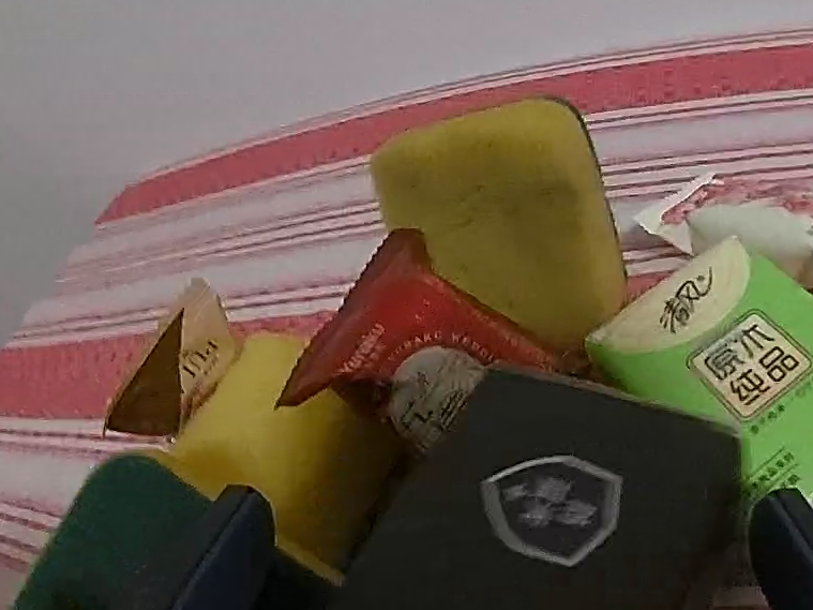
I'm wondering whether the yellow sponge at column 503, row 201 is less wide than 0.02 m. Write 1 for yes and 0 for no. 0
